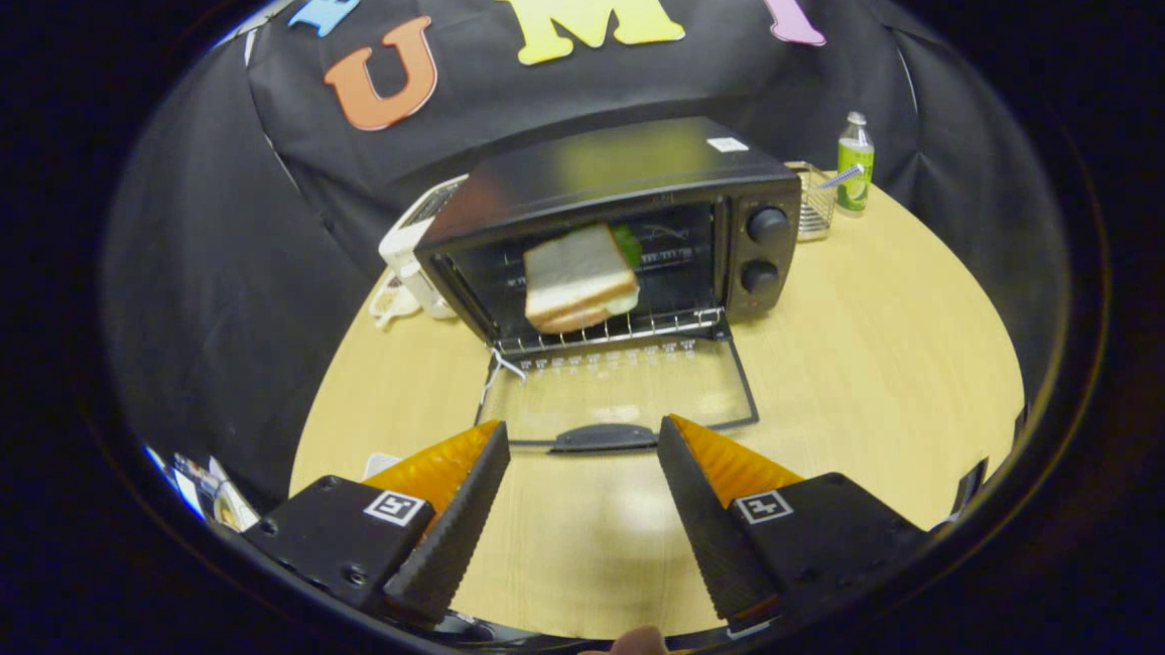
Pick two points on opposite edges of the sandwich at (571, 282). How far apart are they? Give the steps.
Actual size ≈ 9.6 cm
Edges: (525, 300), (627, 262)
Apparent size = √((627 − 525)² + (300 − 262)²) = 109 px
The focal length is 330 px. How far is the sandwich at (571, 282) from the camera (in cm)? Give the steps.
Depth = focal length × actual size / apparent size = 330 × 9.6 / 109 = 29.1 cm
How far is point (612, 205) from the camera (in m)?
0.222
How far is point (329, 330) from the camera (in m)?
0.732
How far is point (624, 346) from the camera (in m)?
0.351
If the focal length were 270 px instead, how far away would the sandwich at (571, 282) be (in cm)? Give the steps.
Depth = focal length × actual size / apparent size = 270 × 9.6 / 109 = 23.8 cm
